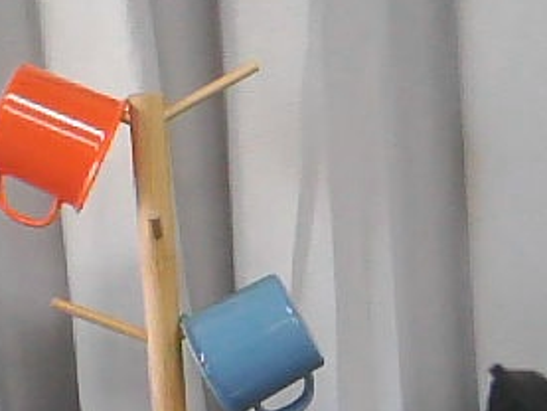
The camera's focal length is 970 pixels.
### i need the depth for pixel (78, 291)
It's 78.8 cm away.

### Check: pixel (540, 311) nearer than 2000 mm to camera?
Yes.

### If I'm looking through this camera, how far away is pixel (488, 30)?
I'd estimate 70.5 cm.

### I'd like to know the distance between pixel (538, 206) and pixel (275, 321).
The distance is about 24.6 cm.

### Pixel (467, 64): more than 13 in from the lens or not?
Yes.

